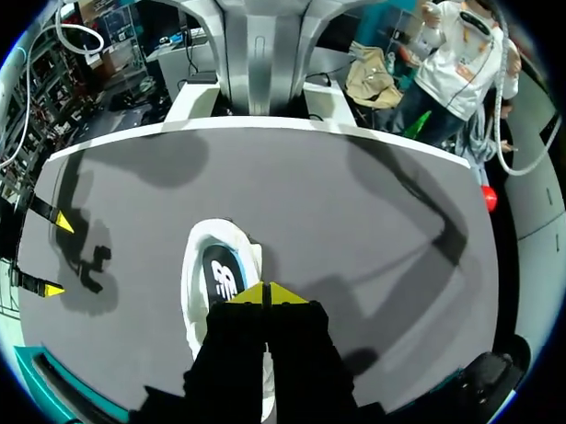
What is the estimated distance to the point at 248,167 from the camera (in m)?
0.334

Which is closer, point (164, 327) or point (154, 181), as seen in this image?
point (164, 327)

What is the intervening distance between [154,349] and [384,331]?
0.373 metres

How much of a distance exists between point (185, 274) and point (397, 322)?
1.097 ft

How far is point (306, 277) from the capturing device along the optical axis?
0.897 feet

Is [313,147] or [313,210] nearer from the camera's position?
[313,210]

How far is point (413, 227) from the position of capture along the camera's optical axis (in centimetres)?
32.7

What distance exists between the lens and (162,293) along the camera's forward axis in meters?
0.235

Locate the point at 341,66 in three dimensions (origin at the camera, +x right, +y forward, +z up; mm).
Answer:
(312, 767, 749)

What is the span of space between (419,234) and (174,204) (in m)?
0.463

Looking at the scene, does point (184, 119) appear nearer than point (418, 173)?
No

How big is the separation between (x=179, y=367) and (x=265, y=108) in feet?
2.488

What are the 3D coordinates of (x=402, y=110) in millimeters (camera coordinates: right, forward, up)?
(625, 770, 522)

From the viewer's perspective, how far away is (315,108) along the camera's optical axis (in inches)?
29.25

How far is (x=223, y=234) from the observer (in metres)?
0.172

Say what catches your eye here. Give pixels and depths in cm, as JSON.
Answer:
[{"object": "shoe", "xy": [202, 306], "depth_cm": 19.5}]

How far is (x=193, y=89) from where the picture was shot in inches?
29.14

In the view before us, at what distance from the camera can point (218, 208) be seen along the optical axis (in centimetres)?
29.9
